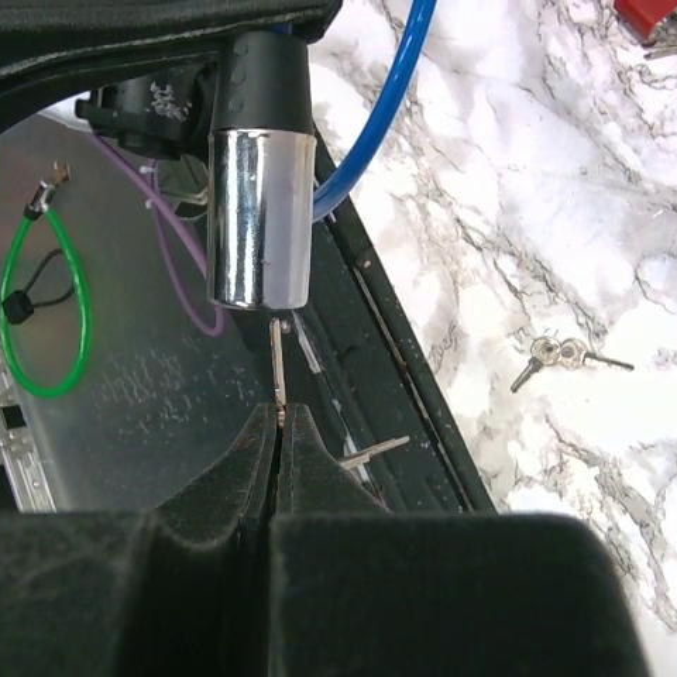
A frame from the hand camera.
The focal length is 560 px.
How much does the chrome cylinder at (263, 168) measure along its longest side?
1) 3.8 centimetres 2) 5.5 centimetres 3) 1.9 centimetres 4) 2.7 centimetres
1) 3.8 centimetres
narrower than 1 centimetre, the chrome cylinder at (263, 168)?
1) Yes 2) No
2) No
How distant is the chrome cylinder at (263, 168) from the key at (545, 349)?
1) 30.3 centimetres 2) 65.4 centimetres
1) 30.3 centimetres
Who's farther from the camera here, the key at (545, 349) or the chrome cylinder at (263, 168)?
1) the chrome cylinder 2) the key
2) the key
